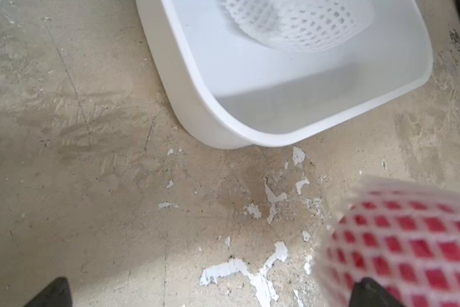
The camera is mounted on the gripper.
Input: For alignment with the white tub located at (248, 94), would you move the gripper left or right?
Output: Right for the white tub located at (248, 94).
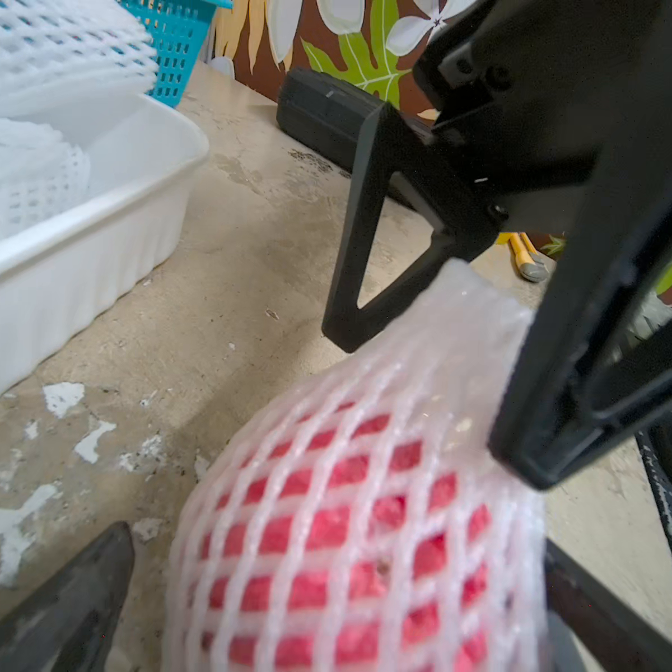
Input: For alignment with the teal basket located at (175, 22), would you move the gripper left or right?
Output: Left for the teal basket located at (175, 22).
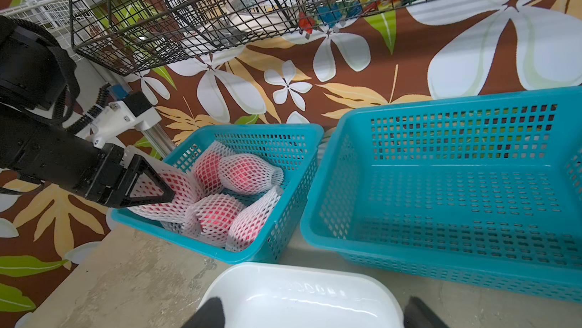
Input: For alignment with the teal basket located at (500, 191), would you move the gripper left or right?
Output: Right for the teal basket located at (500, 191).
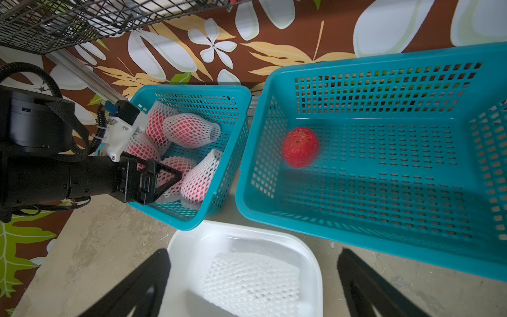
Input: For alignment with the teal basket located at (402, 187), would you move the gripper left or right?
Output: Right for the teal basket located at (402, 187).
